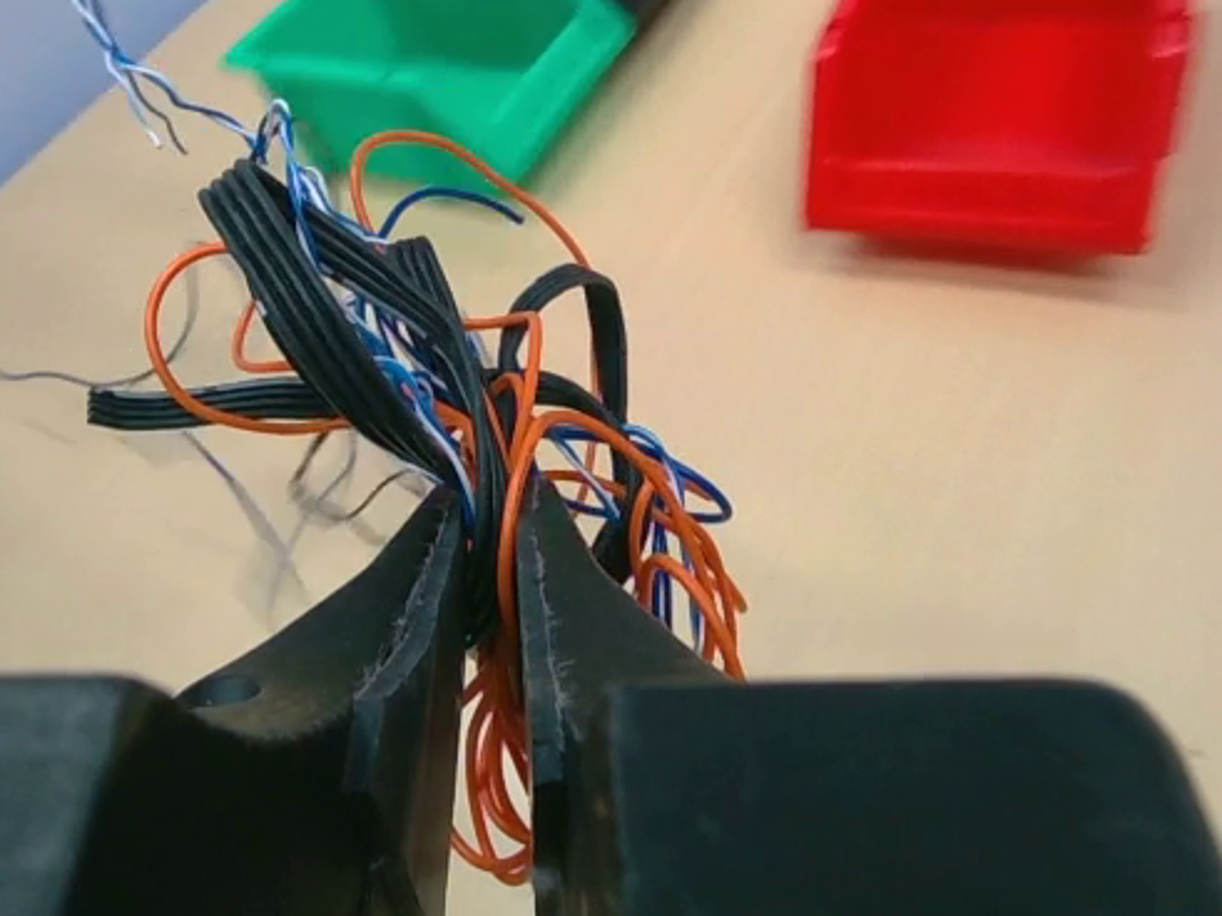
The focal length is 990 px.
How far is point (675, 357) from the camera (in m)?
0.398
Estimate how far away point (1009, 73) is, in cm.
43.7
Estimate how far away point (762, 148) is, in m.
0.461
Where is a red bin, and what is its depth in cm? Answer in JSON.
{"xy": [1009, 36], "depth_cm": 45.2}
